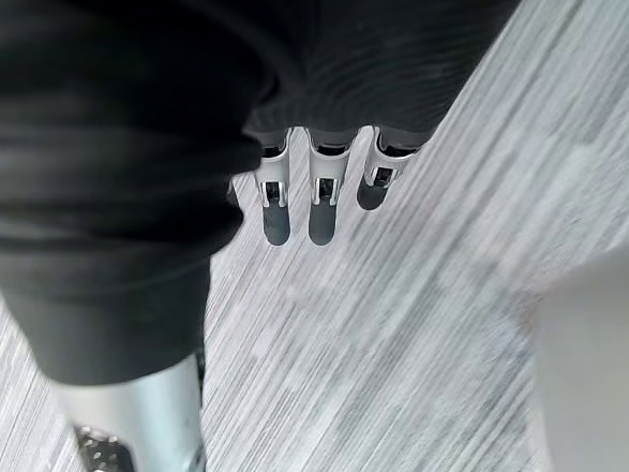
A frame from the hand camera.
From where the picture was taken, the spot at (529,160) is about 50.9 centimetres away.
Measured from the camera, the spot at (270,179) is 12.3 centimetres away.
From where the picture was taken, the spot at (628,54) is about 47.4 centimetres away.
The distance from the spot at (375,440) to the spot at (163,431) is 59.6 centimetres.
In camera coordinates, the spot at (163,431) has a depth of 5.0 centimetres.
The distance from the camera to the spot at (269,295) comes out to 68.0 centimetres.
